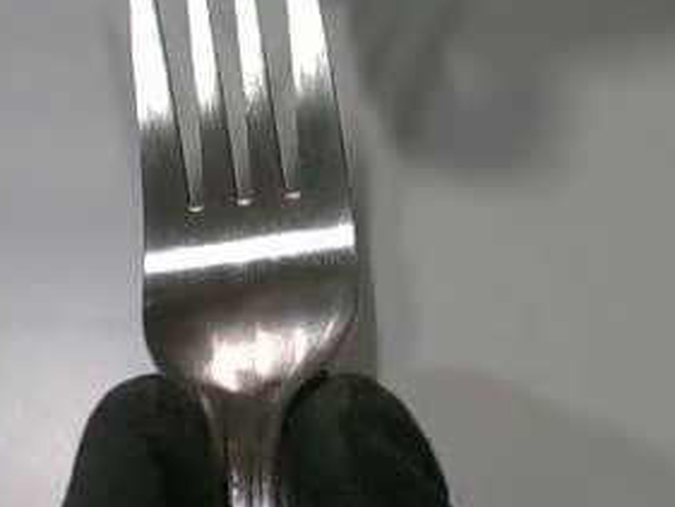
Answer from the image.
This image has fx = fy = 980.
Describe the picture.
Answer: A shiny metal utensil with tines pointing up is between two dark gripper fingers, over a plain pale grey surface with soft shadows.
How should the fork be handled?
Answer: Hold it firmly by the handle and keep the tines pointed away from people.
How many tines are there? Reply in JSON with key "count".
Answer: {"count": 4}
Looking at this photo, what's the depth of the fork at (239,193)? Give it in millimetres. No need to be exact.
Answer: 111
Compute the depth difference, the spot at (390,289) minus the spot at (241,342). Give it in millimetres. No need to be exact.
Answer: 25
